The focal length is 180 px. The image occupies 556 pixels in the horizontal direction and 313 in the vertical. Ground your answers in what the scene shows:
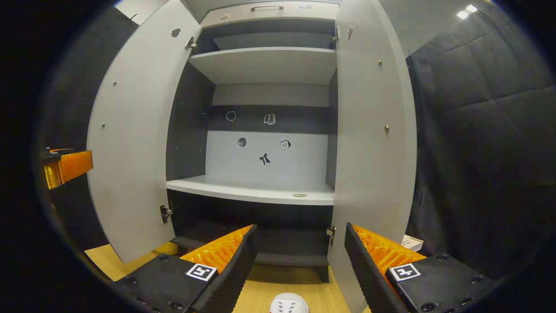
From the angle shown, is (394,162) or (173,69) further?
(173,69)

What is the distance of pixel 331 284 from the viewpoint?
0.354 m

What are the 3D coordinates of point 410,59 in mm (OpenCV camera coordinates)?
(909, -793, 801)

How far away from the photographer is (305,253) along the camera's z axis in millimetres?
393

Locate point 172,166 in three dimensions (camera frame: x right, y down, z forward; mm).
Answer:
(-325, 37, 468)

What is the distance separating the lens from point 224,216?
2.051 feet

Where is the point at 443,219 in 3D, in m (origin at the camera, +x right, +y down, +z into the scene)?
(0.877, 0.411, 0.573)

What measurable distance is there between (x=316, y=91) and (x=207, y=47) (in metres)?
0.480

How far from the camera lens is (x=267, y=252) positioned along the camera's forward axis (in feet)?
1.319

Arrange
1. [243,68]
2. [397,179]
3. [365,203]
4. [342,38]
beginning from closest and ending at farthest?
[397,179]
[365,203]
[342,38]
[243,68]

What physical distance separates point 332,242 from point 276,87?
636mm

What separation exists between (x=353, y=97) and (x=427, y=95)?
0.926 metres

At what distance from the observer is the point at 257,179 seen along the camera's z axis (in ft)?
2.208

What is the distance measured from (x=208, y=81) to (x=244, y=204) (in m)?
0.571

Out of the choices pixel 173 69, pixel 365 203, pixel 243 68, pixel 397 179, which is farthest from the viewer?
pixel 243 68

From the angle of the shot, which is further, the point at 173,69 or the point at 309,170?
the point at 309,170

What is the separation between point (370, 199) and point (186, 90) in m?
0.595

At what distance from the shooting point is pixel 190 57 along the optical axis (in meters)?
0.432

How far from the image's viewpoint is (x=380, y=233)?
0.146 meters

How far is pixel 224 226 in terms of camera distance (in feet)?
1.774

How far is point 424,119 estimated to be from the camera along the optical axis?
0.780 m

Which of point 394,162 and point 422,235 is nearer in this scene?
point 394,162

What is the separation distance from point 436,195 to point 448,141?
358 mm
